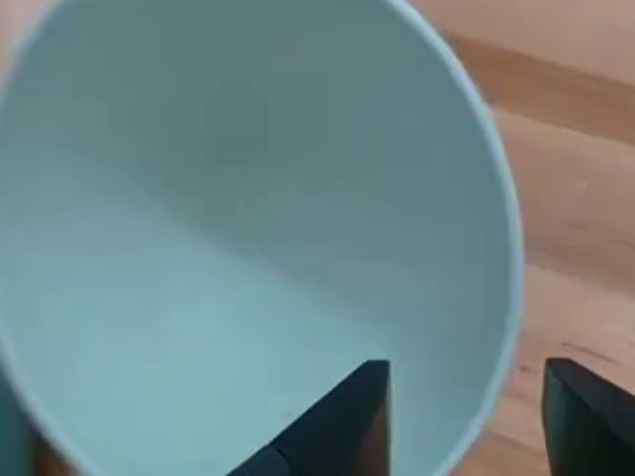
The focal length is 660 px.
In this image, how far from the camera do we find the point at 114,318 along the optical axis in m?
0.220

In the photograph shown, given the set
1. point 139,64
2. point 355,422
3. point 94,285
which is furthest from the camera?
point 94,285

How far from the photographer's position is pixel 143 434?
0.204 metres

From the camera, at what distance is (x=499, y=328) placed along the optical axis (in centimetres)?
15.3

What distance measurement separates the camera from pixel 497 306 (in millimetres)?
155

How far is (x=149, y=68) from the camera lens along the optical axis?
199 millimetres

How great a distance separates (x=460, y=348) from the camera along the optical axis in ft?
0.558

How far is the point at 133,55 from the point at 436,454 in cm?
13.5

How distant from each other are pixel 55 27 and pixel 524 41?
0.132 m

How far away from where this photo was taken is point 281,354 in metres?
0.227

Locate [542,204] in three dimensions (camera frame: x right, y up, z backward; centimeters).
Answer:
(7.3, 1.1, -20.8)

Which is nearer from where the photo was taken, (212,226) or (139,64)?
(139,64)

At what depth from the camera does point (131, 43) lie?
0.628 feet

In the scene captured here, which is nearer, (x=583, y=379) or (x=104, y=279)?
(x=583, y=379)

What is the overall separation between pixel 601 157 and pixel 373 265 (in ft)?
0.262

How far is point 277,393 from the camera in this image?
218 millimetres

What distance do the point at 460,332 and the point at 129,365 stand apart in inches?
4.21

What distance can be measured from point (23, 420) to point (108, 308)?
0.102 meters

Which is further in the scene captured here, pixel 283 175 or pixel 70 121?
pixel 283 175

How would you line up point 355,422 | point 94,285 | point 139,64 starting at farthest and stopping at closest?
1. point 94,285
2. point 139,64
3. point 355,422

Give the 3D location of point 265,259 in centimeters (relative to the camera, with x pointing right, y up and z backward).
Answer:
(-1.7, -0.8, -23.7)

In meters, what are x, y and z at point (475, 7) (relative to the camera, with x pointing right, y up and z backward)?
(0.050, 0.073, -0.209)

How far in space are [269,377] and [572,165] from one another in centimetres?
12.0
